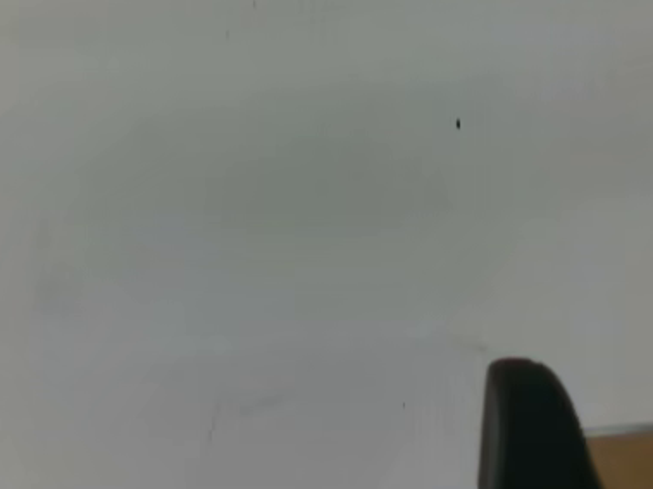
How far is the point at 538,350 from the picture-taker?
0.424 meters

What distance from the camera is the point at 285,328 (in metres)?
0.427

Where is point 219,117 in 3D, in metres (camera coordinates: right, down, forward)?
(-0.047, -0.055, 0.457)

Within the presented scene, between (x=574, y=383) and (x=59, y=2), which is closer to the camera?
(x=574, y=383)

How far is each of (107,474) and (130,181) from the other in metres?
0.121

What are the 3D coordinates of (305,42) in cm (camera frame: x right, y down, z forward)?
(-0.9, -9.1, 46.8)

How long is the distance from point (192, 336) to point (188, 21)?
146 millimetres

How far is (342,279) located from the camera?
0.434 meters

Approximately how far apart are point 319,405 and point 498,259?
3.74 inches

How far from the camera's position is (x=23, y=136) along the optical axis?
1.491ft

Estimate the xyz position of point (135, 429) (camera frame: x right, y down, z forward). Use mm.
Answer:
(-75, 72, 415)

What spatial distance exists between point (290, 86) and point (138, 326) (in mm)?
124

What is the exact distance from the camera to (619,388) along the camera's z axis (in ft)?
1.376

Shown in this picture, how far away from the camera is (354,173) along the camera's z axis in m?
0.449

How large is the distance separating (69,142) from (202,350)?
0.362 ft

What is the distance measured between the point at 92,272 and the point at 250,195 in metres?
0.073

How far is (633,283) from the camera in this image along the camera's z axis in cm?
43.3

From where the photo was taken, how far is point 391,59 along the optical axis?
0.465 metres

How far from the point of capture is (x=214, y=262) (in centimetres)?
43.6
